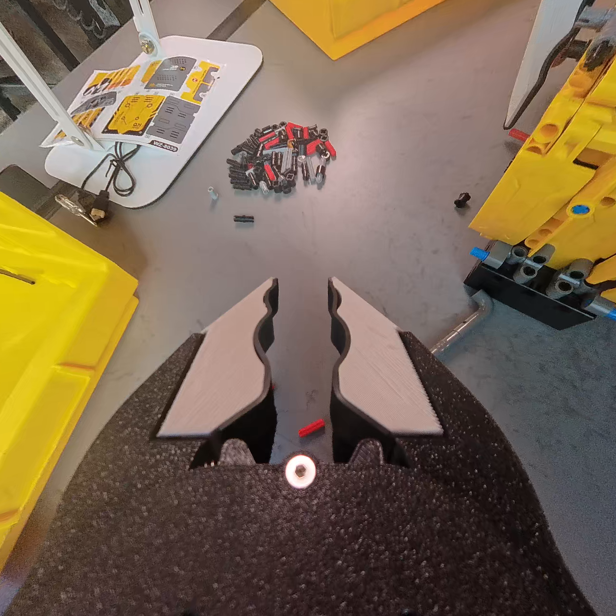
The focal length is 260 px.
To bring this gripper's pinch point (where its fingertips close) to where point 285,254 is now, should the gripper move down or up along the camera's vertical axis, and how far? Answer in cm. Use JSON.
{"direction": "up", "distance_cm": 2.6}

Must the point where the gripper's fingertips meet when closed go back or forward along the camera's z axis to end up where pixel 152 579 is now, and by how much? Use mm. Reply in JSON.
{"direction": "back", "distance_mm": 113}

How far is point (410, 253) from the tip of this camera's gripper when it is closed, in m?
0.081

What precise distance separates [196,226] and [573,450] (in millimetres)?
284

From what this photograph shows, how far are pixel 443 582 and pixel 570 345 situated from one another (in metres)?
0.169

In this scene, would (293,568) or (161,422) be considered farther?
(161,422)

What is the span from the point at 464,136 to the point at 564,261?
135 millimetres

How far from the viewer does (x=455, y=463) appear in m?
0.057

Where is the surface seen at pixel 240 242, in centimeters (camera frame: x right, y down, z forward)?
(-5.4, -5.2, 20.7)

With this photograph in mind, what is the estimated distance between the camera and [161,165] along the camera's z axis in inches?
9.59

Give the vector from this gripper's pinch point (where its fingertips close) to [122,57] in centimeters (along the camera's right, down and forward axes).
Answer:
(-23.6, -30.3, 17.5)

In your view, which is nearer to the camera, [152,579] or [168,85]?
[152,579]

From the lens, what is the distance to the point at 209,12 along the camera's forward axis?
0.328 m

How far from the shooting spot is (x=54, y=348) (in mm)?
139

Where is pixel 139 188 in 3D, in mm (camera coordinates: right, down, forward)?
(-156, -111, 238)

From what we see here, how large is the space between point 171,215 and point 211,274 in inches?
2.99

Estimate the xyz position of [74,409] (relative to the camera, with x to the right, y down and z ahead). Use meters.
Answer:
(-0.136, 0.059, 0.151)

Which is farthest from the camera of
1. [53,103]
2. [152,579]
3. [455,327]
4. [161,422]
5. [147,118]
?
[147,118]

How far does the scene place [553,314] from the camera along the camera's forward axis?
5.53 inches

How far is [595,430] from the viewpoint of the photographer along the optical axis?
5.23 inches

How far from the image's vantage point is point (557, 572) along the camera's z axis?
1.69 inches

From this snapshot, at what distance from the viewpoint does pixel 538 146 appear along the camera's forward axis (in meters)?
0.092

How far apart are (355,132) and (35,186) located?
33.0 centimetres

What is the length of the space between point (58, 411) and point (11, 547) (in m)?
0.085

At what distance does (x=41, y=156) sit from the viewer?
28.6 centimetres

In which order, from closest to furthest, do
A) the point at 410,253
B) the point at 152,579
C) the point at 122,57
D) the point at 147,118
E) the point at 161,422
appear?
the point at 152,579, the point at 161,422, the point at 410,253, the point at 147,118, the point at 122,57
